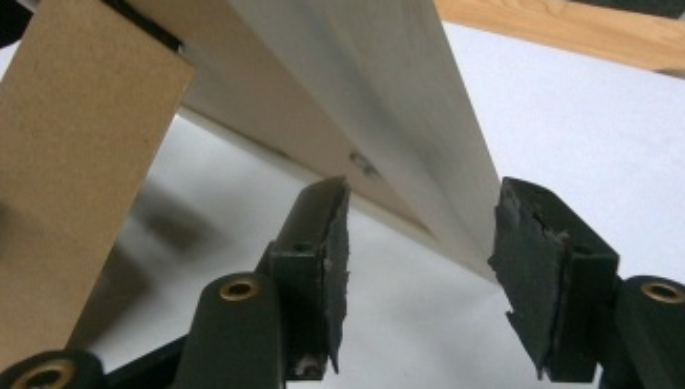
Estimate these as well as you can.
which nearer pixel 667,47 vs the leg at 49,186 - the leg at 49,186
pixel 330,263 depth estimate - 7.9 centimeters
pixel 112,259 depth estimate - 24.8 centimeters
pixel 597,32 z-depth - 32.5 centimeters
greater camera distance (pixel 87,85, pixel 623,375) - pixel 87,85
depth at pixel 509,137 - 24.4 centimeters
